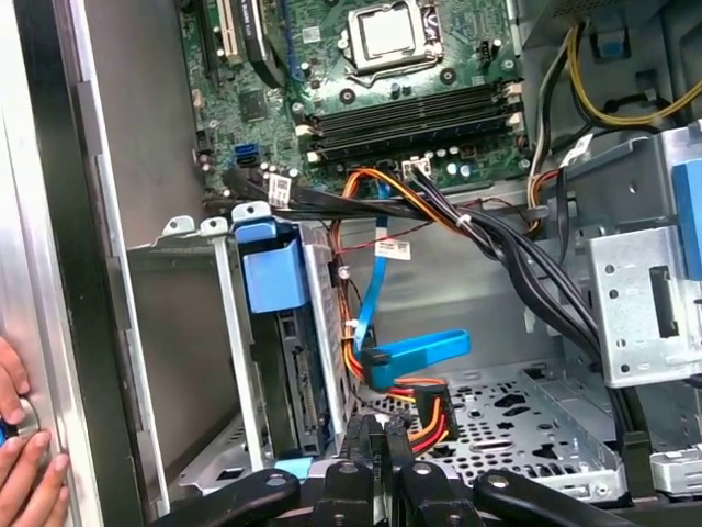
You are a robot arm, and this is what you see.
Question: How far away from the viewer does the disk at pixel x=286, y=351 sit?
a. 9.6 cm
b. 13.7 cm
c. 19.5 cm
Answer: c.

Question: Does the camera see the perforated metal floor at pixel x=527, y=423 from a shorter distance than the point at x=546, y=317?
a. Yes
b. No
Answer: b.

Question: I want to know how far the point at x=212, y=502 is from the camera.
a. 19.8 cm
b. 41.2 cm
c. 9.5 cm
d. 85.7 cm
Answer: c.

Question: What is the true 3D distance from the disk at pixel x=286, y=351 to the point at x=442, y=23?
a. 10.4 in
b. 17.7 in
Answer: a.

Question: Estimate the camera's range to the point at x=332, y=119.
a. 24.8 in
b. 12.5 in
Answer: b.

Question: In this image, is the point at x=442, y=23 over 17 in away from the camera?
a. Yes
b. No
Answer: b.

